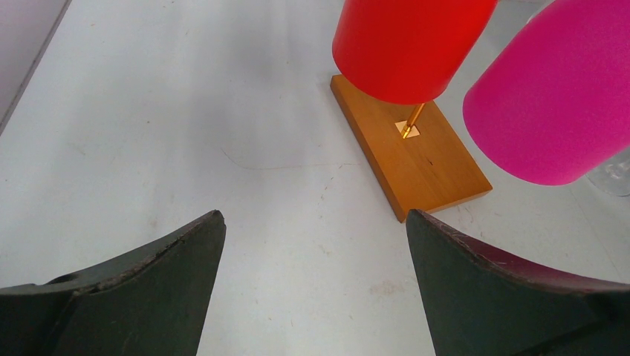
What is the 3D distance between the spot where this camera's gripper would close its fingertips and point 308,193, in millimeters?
204

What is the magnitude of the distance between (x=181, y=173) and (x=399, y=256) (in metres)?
0.247

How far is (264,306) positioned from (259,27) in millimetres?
399

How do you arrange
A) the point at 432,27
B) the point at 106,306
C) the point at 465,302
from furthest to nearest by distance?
the point at 432,27 → the point at 465,302 → the point at 106,306

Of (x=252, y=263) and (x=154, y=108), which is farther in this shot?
(x=154, y=108)

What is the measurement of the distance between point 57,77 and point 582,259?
2.143 ft

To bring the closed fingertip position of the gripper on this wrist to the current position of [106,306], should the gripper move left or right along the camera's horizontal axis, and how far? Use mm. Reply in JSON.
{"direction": "left", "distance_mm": 42}

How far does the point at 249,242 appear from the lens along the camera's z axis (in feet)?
1.041

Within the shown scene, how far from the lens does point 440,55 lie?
0.171 m

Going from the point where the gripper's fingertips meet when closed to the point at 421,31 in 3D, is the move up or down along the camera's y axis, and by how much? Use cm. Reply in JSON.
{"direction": "up", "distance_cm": 9.1}

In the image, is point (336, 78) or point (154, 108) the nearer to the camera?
point (154, 108)

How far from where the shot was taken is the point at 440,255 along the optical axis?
108mm

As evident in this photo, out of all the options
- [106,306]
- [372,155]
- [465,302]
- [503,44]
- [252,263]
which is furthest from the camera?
[503,44]

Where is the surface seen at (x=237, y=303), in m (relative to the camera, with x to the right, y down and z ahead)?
(-0.072, 0.113, 0.287)

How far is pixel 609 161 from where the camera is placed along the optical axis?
0.436m

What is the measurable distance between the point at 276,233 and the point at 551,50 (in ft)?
0.855

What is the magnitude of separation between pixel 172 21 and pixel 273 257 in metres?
0.383

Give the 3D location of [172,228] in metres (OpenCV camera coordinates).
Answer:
(-0.143, 0.049, 0.314)

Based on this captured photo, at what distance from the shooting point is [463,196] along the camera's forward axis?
35.4 cm

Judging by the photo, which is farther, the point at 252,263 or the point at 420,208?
the point at 420,208

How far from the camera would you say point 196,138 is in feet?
1.209

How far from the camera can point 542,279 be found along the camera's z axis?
6.8cm

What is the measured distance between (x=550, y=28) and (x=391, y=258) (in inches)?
9.45

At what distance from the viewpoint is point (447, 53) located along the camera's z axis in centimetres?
17.2

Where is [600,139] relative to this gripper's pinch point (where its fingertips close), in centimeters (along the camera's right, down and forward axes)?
(13.7, -3.6, 0.0)

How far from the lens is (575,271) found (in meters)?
0.349

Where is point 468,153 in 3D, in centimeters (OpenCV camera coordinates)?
(18.3, -3.0, 38.5)
